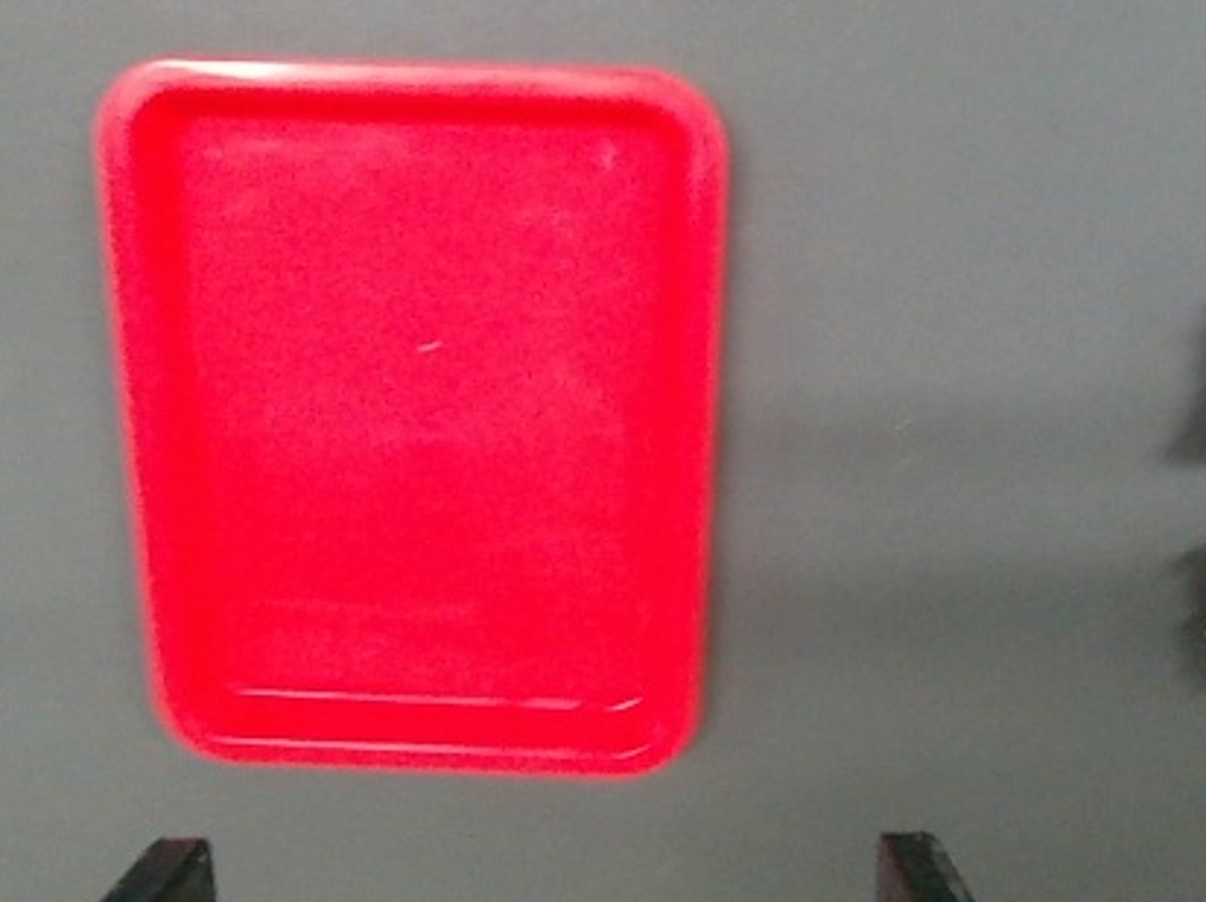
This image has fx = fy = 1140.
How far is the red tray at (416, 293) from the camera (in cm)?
54.5
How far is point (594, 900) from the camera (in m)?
0.62
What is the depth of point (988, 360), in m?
0.52
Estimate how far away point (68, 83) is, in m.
0.49
